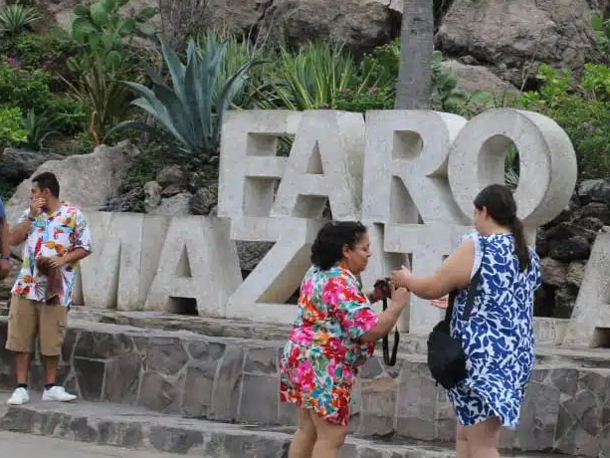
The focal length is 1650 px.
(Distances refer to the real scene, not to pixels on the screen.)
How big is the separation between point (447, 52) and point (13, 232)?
10205mm

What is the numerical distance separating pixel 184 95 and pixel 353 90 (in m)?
2.60

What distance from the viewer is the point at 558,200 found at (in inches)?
455

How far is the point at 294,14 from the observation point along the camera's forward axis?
2301 centimetres

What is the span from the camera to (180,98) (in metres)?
16.2

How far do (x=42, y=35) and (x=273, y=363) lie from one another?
12.5 m

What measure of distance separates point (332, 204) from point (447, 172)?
1.11m

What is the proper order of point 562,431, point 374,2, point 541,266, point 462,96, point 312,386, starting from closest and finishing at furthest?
point 312,386 → point 562,431 → point 541,266 → point 462,96 → point 374,2

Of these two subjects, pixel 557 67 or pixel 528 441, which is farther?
pixel 557 67

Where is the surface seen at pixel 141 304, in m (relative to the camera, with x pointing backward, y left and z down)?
(-14.02, 1.37, 0.63)

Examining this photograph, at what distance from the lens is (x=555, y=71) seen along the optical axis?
64.0 ft

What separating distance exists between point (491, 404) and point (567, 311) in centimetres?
622

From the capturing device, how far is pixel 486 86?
2101 centimetres

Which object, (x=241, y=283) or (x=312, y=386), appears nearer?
(x=312, y=386)

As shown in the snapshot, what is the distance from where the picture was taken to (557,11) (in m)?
22.1

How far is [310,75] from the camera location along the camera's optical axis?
17.7 metres

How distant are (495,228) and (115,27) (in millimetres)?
12711

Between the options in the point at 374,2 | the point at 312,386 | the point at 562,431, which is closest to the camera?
the point at 312,386

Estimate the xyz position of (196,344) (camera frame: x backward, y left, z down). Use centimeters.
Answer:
(-1206, 78, 84)

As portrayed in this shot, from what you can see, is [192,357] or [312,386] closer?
[312,386]

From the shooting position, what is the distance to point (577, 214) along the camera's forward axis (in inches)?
567

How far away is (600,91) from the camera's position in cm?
1803

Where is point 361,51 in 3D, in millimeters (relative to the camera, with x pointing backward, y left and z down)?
(-22784, -782, -2452)
